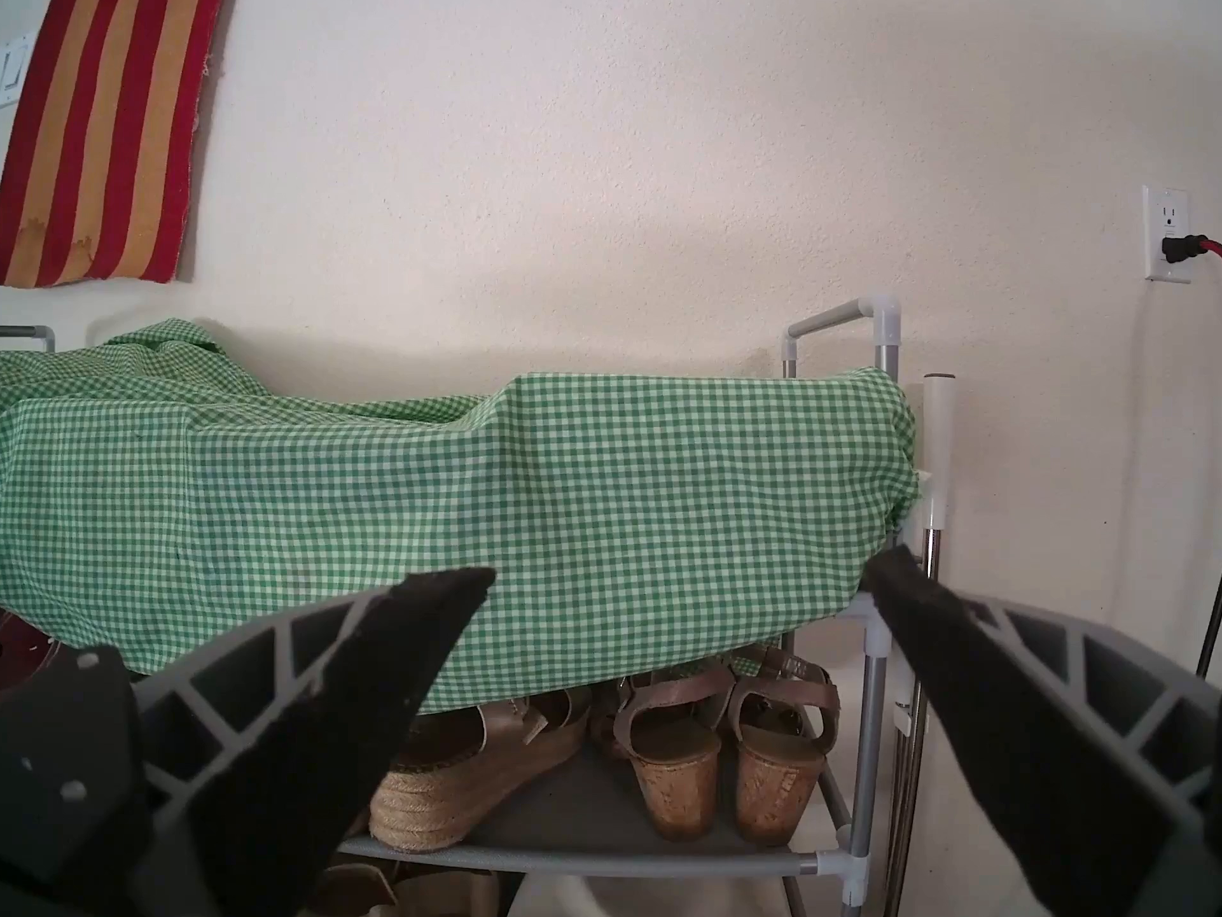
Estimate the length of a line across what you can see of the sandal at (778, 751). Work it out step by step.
True size ≈ 6.2 cm
Edges: (733, 731), (821, 770)
Size in pixels = √((821 - 733)² + (770 - 731)²) = 96 px
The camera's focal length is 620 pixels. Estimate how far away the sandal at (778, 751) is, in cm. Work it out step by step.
Depth = focal length · true size / size in pixels = 620 · 6.2 / 96 = 40.0 cm
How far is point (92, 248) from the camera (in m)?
0.629
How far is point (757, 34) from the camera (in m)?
0.636
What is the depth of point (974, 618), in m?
0.085
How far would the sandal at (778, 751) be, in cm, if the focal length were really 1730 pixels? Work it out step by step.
Depth = focal length · true size / size in pixels = 1730 · 6.2 / 96 = 111.7 cm
